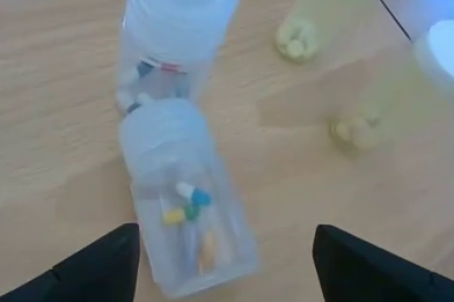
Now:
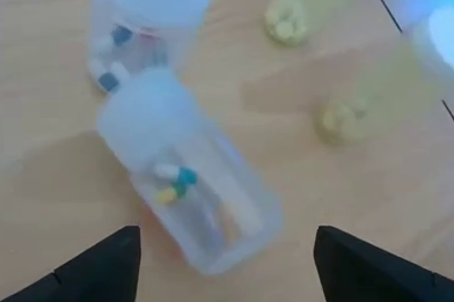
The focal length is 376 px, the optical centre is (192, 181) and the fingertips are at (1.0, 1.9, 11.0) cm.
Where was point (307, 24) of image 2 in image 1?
[317, 42]
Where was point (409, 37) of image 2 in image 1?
[412, 50]
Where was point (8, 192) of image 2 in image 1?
[52, 218]
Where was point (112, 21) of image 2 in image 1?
[137, 58]
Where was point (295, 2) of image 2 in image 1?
[305, 23]
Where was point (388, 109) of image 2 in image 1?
[398, 117]
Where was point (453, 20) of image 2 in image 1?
[453, 30]
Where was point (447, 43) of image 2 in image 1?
[448, 54]
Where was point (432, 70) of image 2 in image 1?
[436, 80]
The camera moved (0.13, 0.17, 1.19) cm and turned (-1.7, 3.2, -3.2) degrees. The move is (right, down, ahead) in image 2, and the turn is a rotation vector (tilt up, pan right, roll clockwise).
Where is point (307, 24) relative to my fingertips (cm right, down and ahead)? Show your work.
Match in image 1: (317, 42)
Lens distortion: small
With the camera's turn undone = (317, 42) rotated by (1.7, -3.2, 3.2) degrees = (303, 38)
Shift in y = 38 − 24 = 14 px
Pixels from centre = 38 − 181 = -143 px
Depth = (focal length × move down − pixels from centre × move ahead) / shift = (376 × 0.17 − (-143) × 1.19) / 14 = (63.92 − (-170.17)) / 14 = 234.09 / 14 = 16.7 cm
Right of the camera = (x − centre x) × depth / focal length = (307 − 192) × 16.7 / 376 = 5.1 cm
Down from the camera = (y − centre y) × depth / focal length = (24 − 181) × 16.7 / 376 = -7.0 cm
Offset = (right, down, depth) − fingertips = (5.1, -7.0, 16.7) − (1.0, 1.9, 11.0) = (4.1, -8.9, 5.7) cm
If I closed now, would that point be between the fingertips? no
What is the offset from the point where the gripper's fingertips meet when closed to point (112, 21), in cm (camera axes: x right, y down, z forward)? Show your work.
Match in image 1: (137, 58)
Lens distortion: small
With the camera's turn undone = (137, 58) rotated by (1.7, -3.2, 3.2) degrees = (122, 41)
Shift in y = 41 − 21 = 20 px
Pixels from centre = 41 − 181 = -140 px
Depth = (focal length × move down − pixels from centre × move ahead) / shift = (376 × 0.17 − (-140) × 1.19) / 20 = (63.92 − (-166.6)) / 20 = 230.52 / 20 = 11.5 cm
Right of the camera = (x − centre x) × depth / focal length = (112 − 192) × 11.5 / 376 = -2.4 cm
Down from the camera = (y − centre y) × depth / focal length = (21 − 181) × 11.5 / 376 = -4.9 cm
Offset = (right, down, depth) − fingertips = (-2.4, -4.9, 11.5) − (1.0, 1.9, 11.0) = (-3.4, -6.8, 0.5) cm
If I closed now, would that point be between the fingertips? no
